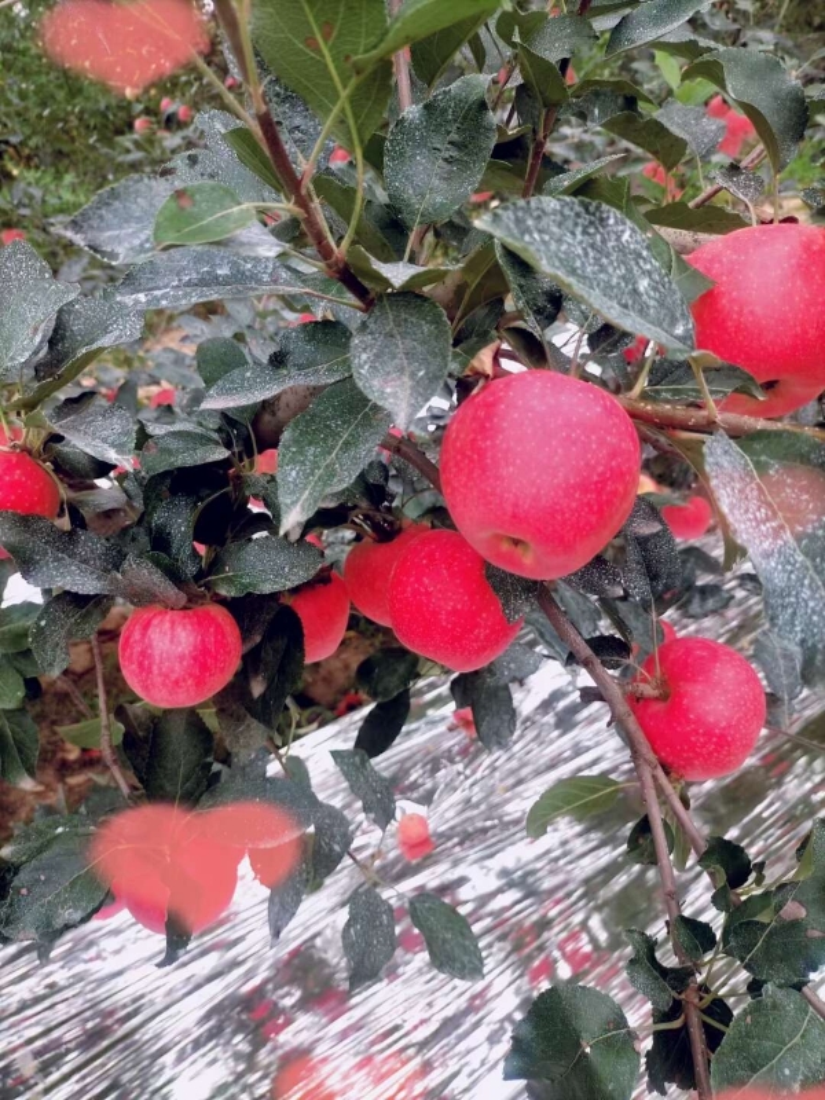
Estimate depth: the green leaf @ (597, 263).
37.3 cm
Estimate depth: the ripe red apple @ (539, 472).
40.7 cm
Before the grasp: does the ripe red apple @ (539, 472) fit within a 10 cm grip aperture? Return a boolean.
true
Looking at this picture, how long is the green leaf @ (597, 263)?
7.4 cm
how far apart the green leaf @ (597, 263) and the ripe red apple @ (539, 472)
7.7 cm
